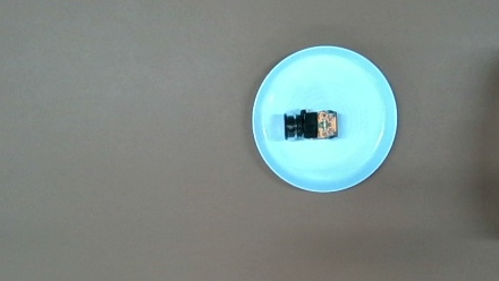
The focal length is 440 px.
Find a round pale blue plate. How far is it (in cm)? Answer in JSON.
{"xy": [318, 78], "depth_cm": 57.1}
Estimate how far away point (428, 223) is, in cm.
60.7
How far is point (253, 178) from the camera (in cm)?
59.7
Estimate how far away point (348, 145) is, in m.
0.585
